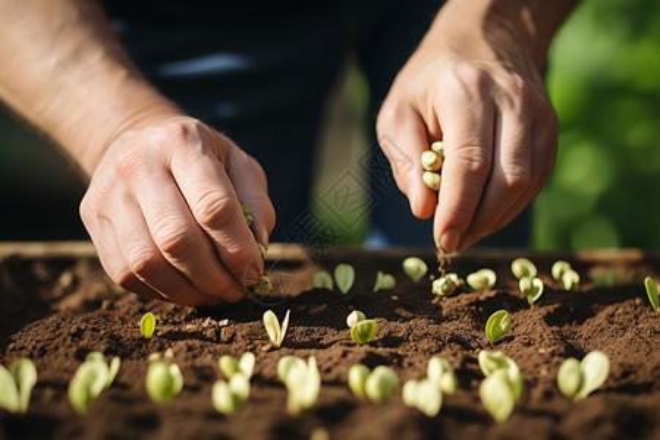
The distance from the tiny sprout emerging from soil seen at (91, 380) to the green leaf seen at (24, 380) is 3 centimetres.
Taking depth into account, the young sprout seen at (299, 383) and pixel (587, 370) are 13 centimetres apart.
The real-world distance between pixel (456, 88) and pixel (90, 77) is approximately 23 centimetres.
Looking through the camera, the green leaf seen at (24, 380) is about 37 centimetres away.
Measured from the camera, the young sprout seen at (299, 383) is 36 centimetres away.
